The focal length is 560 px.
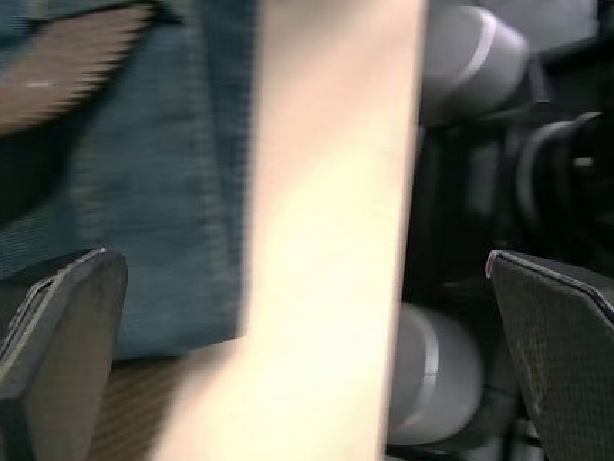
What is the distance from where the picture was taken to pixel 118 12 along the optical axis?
18.2 centimetres

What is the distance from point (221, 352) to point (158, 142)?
0.073 m

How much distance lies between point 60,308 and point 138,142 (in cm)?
12.5

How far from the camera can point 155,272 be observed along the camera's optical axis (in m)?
0.175

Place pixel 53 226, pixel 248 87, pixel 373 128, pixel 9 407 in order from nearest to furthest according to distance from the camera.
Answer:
1. pixel 9 407
2. pixel 53 226
3. pixel 248 87
4. pixel 373 128

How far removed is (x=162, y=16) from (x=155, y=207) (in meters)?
0.065

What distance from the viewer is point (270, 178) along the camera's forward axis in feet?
0.702

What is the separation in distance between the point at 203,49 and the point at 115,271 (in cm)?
13.1

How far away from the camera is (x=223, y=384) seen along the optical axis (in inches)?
7.32

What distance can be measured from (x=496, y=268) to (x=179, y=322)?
0.103 m

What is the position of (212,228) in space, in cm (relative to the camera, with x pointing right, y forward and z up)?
(-3.1, 18.5, 0.1)

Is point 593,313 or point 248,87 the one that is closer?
point 593,313

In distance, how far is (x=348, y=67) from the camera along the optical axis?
244 mm

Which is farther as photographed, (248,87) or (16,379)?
(248,87)

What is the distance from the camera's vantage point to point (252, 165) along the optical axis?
0.696ft

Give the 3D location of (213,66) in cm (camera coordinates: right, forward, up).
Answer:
(-3.4, 20.3, 5.9)

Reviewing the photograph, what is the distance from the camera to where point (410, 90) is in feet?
0.830

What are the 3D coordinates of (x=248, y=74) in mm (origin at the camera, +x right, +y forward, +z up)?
(-22, 203, 56)

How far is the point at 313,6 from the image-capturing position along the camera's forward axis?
246 millimetres

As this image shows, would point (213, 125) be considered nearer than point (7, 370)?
No

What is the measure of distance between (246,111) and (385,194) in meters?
0.068

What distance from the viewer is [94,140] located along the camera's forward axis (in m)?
0.179

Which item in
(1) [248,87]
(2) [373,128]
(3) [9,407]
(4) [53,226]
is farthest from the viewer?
(2) [373,128]
